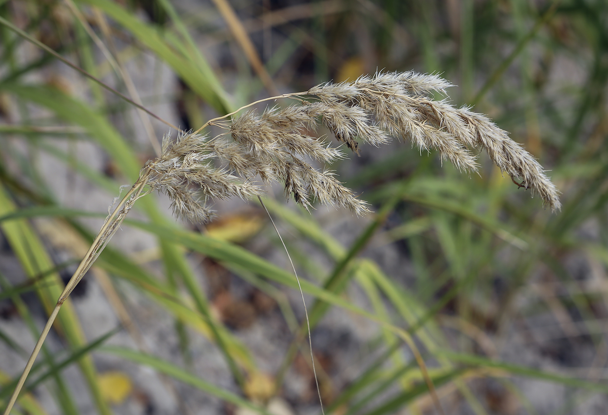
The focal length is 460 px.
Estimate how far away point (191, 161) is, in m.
0.102
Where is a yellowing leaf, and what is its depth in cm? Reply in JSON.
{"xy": [235, 227], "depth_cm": 28.5}
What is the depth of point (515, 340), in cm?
30.2
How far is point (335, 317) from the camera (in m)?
0.281
